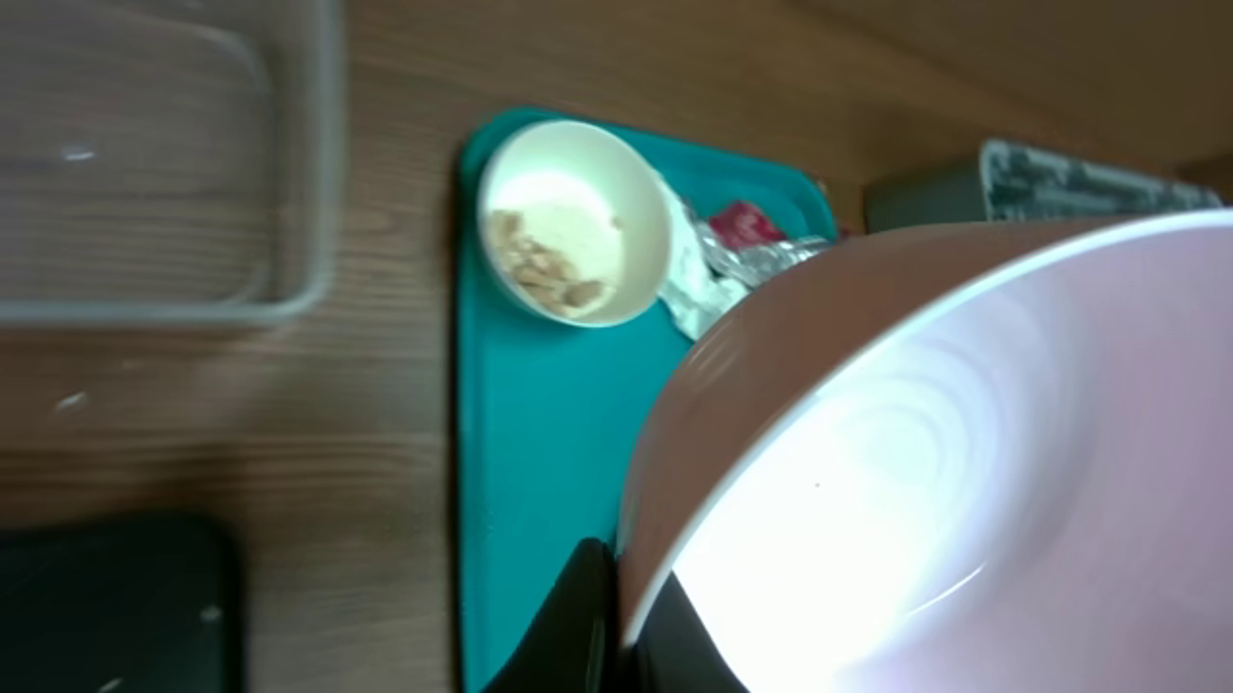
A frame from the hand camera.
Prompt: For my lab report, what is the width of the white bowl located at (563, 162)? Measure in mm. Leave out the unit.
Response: 115

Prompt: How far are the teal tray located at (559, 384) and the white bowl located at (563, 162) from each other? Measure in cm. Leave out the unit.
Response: 13.4

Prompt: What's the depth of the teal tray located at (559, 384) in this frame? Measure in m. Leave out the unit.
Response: 0.382

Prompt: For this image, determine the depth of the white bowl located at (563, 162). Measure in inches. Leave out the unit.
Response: 14.9

